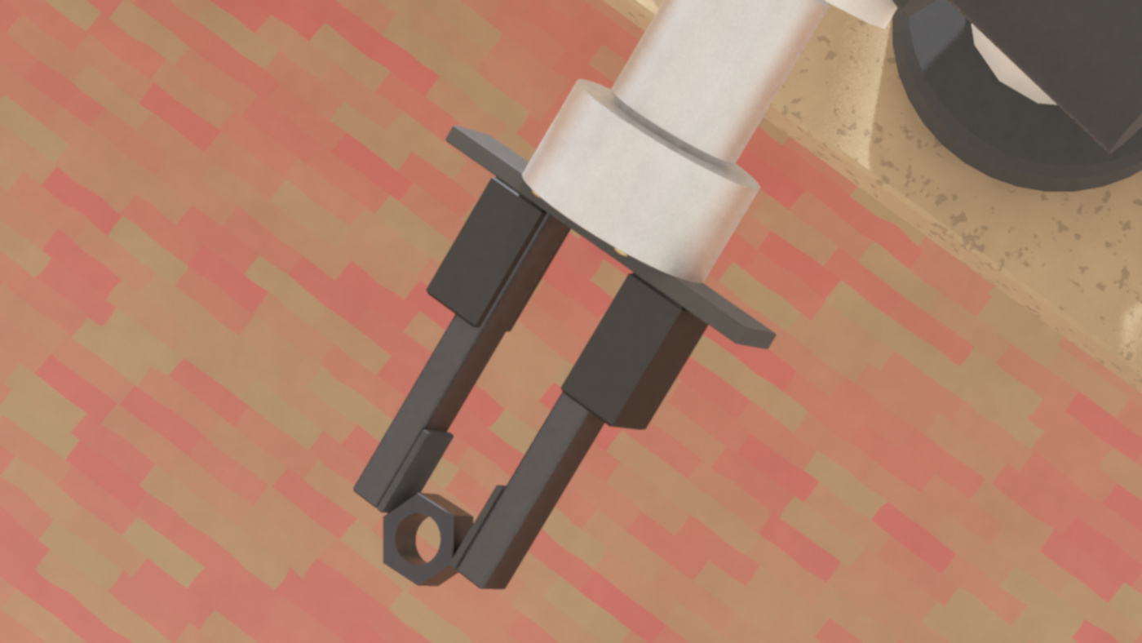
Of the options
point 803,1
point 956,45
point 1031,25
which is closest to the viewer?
point 803,1

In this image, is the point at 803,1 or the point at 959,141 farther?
the point at 959,141

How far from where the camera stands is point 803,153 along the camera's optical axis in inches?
86.23

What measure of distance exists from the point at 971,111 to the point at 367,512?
86.8 cm

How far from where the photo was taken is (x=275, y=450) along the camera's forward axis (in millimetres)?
2156

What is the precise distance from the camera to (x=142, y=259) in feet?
7.15

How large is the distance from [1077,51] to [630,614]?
94.6 cm

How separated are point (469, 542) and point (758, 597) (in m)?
1.11

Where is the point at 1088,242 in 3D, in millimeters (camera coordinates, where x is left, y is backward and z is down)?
(-216, -1386, -33)

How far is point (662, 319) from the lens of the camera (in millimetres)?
1017

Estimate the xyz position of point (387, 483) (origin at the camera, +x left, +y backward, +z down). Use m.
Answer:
(0.059, -1.060, 0.052)

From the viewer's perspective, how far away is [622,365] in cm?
102.1

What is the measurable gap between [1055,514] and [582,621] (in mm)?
313

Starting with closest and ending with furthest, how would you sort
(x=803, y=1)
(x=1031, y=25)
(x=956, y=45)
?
(x=803, y=1)
(x=1031, y=25)
(x=956, y=45)

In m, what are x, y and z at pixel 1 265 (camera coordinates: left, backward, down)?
(0.374, -2.178, -0.037)

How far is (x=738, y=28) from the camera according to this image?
100.4 centimetres

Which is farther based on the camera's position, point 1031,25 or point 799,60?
point 799,60

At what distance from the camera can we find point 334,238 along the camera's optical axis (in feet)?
7.16

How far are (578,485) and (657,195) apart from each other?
1.16m

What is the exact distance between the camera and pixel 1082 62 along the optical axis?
1250 mm

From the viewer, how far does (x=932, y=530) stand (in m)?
2.15

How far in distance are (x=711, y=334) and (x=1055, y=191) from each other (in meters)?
0.79

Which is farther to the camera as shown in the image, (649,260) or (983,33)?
(983,33)
